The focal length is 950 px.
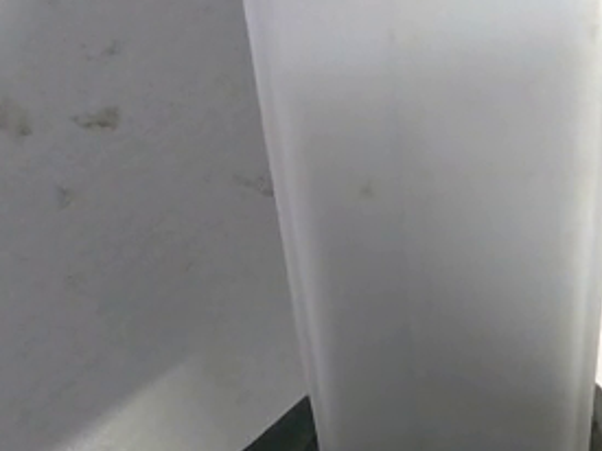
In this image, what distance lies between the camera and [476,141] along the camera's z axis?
72 millimetres

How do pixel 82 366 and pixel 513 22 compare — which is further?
pixel 82 366

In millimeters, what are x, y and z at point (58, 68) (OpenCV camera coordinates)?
(-29, -19, 126)

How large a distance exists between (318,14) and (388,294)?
0.026m

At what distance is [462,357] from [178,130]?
0.068 metres

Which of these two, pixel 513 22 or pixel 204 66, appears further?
pixel 204 66

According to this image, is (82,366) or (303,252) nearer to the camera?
(303,252)

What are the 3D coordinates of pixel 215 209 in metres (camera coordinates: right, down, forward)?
(-0.012, -0.002, 0.150)

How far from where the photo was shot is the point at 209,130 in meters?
0.143

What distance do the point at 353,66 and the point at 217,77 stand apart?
0.073 metres

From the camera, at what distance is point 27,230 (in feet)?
0.435

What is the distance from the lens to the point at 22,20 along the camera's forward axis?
12.1 cm

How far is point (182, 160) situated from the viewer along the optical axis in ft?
0.468

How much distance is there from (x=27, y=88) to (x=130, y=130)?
1.5 centimetres

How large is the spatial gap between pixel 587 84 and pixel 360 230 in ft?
0.072

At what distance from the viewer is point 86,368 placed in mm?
147

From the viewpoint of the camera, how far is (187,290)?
0.500ft

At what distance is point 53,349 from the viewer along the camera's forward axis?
0.142 meters

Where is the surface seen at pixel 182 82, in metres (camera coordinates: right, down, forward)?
(-0.015, -0.019, 0.137)

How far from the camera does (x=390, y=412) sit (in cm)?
9.1
